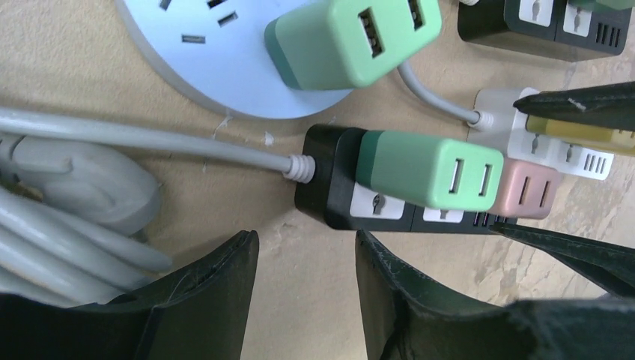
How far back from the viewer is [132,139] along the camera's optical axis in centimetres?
10.5

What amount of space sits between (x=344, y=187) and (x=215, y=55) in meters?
0.075

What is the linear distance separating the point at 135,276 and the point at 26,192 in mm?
45

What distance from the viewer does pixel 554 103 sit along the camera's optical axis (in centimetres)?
13.4

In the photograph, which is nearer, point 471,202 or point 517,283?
point 471,202

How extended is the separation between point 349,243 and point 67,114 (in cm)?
14.8

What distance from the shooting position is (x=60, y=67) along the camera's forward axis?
11.5 cm

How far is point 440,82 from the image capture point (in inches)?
8.13

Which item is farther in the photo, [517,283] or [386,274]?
[517,283]

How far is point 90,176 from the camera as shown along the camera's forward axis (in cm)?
10.1

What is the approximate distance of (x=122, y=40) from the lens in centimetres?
12.2

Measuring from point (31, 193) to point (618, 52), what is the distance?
0.371 meters

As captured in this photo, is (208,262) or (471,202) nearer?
(208,262)

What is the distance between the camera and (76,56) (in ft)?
0.382

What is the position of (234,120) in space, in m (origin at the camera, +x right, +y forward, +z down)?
(-0.041, 0.148, -0.029)

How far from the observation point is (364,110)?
18.2cm

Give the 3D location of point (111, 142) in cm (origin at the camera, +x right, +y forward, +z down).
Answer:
(-6.8, 10.3, -1.3)
